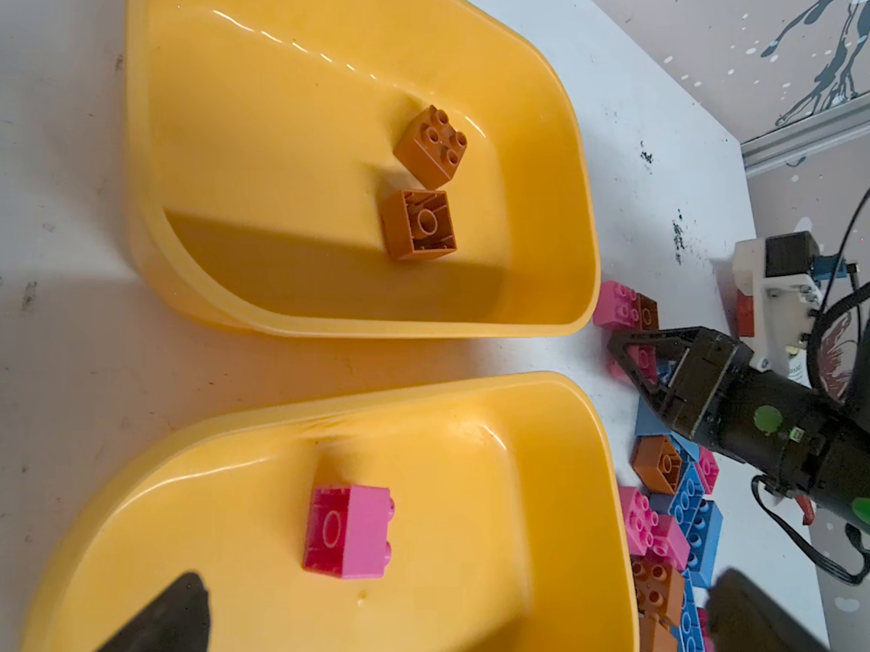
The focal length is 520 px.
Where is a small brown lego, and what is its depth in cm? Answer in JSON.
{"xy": [431, 144], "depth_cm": 28.8}
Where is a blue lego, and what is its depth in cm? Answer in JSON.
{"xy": [702, 536], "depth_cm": 40.7}
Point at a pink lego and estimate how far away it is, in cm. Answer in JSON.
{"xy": [350, 552], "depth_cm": 19.6}
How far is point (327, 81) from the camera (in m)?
0.271
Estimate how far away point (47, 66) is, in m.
0.190
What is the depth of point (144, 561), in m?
0.177
